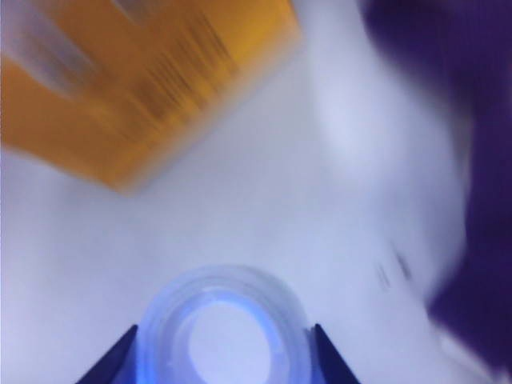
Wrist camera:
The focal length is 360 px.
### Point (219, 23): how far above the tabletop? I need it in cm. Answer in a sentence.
Point (219, 23) is 3.9 centimeters above the tabletop.

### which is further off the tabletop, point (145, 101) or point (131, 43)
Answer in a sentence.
Of point (145, 101) and point (131, 43), point (131, 43) is higher.

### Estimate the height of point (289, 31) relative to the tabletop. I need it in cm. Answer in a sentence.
Relative to the tabletop, the height of point (289, 31) is 0.0 centimeters.

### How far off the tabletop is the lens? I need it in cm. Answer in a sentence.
The lens's height over the tabletop is 18.8 centimeters.

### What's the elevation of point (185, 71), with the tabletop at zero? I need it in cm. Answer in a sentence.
Measured up from the tabletop, point (185, 71) is at 3.1 centimeters.

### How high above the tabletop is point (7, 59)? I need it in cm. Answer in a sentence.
Measured up from the tabletop, point (7, 59) is at 10.3 centimeters.

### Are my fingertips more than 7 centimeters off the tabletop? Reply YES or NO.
YES

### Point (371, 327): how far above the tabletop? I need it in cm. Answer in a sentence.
Point (371, 327) is 0.0 centimeters above the tabletop.

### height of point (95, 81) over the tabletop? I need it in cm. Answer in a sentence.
Measured up from the tabletop, point (95, 81) is at 6.8 centimeters.

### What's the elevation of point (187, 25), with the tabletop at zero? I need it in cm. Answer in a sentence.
Measured up from the tabletop, point (187, 25) is at 5.4 centimeters.

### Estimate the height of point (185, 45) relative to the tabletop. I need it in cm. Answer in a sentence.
Relative to the tabletop, the height of point (185, 45) is 4.5 centimeters.

